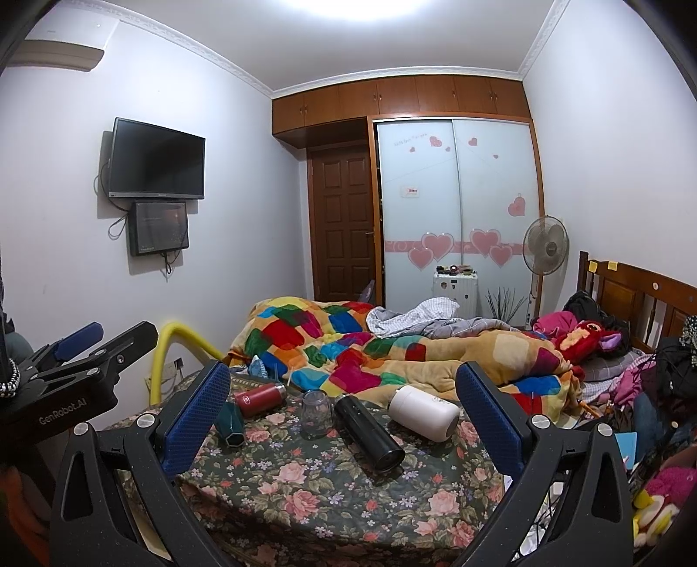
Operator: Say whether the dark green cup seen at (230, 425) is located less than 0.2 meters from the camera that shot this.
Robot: No.
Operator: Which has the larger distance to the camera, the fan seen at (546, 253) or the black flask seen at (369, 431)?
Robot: The fan.
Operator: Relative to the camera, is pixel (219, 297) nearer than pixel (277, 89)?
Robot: Yes.
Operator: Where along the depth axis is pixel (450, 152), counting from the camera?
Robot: 2.03 meters.
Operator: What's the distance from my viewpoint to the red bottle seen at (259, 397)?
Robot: 0.59 meters.
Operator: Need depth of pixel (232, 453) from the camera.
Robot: 0.46 meters.
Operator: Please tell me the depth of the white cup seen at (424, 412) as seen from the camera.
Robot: 0.46 meters.
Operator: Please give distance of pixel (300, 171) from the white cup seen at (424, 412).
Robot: 3.21 meters.
